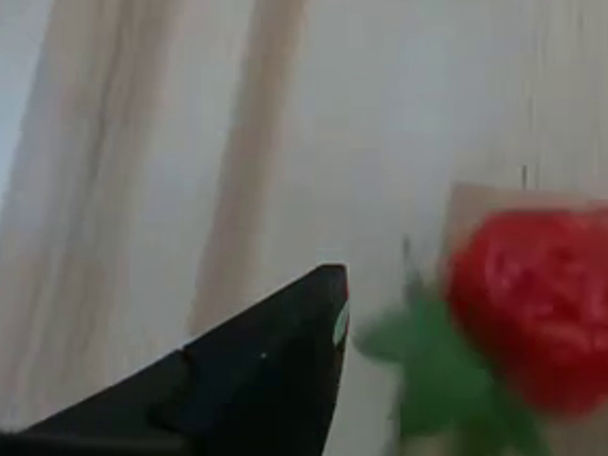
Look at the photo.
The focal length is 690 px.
**Question:** depth of the spot at (191, 134)
[centimetres]
**Answer:** It's 13.7 centimeters away.

**Question:** depth of the spot at (534, 128)
[centimetres]
**Answer:** It's 11.5 centimeters away.

**Question:** depth of the spot at (490, 270)
[centimetres]
**Answer:** It's 9.3 centimeters away.

